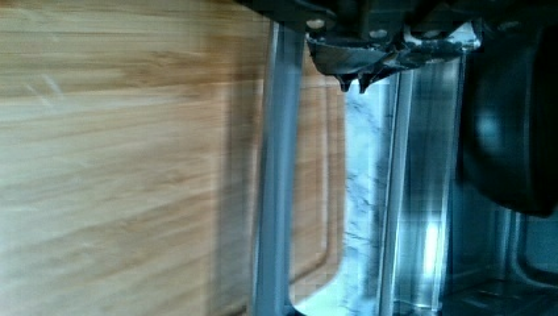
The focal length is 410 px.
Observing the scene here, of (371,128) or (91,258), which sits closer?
(91,258)

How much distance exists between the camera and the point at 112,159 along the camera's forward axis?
16.0cm

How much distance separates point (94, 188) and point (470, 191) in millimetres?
334

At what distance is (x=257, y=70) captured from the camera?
212mm

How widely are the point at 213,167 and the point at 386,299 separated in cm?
20.7

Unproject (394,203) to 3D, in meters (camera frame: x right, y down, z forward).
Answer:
(0.090, 0.041, 0.335)

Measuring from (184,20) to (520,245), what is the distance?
0.45 metres

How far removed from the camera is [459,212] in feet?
1.25

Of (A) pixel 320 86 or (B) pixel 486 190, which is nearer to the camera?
(A) pixel 320 86

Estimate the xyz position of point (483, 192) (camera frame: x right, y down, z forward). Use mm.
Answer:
(169, 33, 347)

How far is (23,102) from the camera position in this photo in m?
0.14

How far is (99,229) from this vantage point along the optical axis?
15.8 cm

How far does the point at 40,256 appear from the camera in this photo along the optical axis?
144 mm

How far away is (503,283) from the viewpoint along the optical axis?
44.3cm

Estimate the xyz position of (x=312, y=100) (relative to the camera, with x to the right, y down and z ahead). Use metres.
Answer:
(0.017, -0.032, 0.246)

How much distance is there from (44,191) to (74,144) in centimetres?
1.9

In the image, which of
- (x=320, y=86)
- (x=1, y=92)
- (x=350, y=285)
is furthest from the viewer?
(x=350, y=285)

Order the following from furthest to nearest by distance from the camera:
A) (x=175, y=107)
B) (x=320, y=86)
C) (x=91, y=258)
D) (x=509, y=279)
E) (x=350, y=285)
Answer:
(x=509, y=279), (x=350, y=285), (x=320, y=86), (x=175, y=107), (x=91, y=258)

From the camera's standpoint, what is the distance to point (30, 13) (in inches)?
5.38

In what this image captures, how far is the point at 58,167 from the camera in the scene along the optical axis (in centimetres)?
14.6

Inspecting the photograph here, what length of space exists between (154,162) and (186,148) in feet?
0.05

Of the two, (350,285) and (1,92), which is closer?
(1,92)

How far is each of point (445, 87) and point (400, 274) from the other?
0.15 metres
